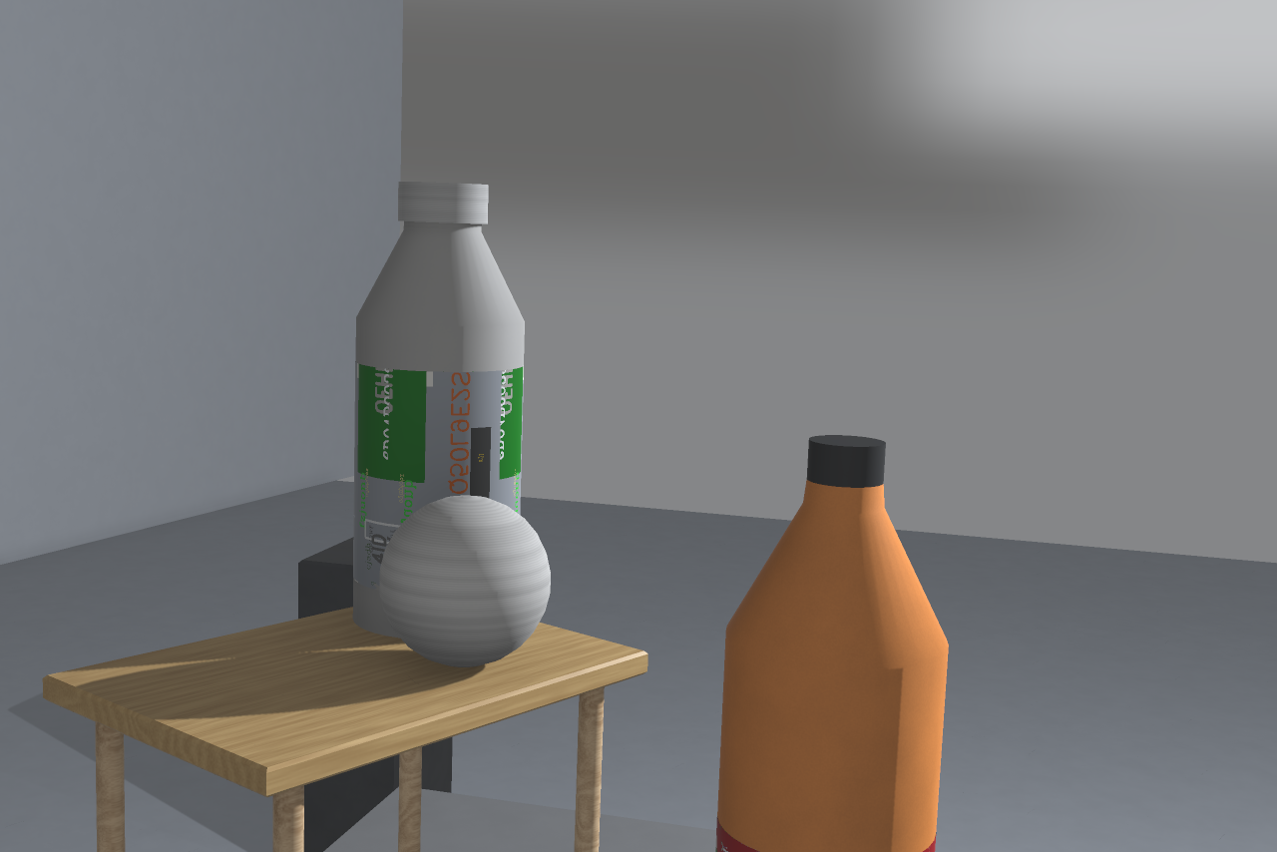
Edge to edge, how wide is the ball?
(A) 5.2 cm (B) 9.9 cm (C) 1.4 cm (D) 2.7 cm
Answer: (A) 5.2 cm
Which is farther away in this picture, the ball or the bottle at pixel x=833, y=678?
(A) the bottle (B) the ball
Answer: (A) the bottle
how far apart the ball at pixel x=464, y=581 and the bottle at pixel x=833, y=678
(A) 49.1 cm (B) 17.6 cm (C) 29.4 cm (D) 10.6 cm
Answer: (B) 17.6 cm
